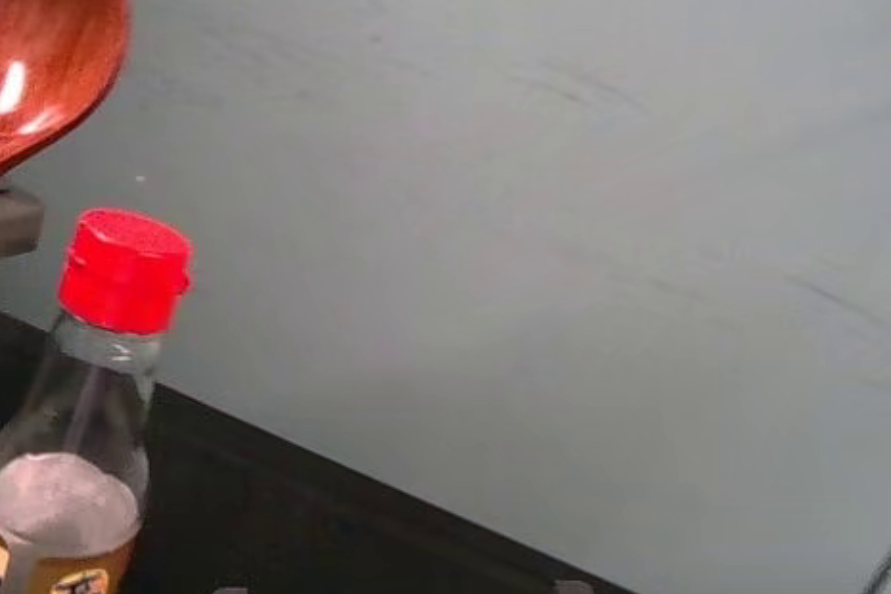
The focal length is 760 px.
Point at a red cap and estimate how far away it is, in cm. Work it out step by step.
Position in the image: (127, 261)
Edges: (68, 258), (185, 287)
Apparent size = √((185 − 68)² + (287 − 258)²) = 121 px
True size ≈ 2.8 cm
Depth = focal length × true size / apparent size = 760 × 2.8 / 121 = 17.6 cm
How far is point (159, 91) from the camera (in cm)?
71.7
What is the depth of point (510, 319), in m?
0.716
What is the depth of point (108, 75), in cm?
19.6
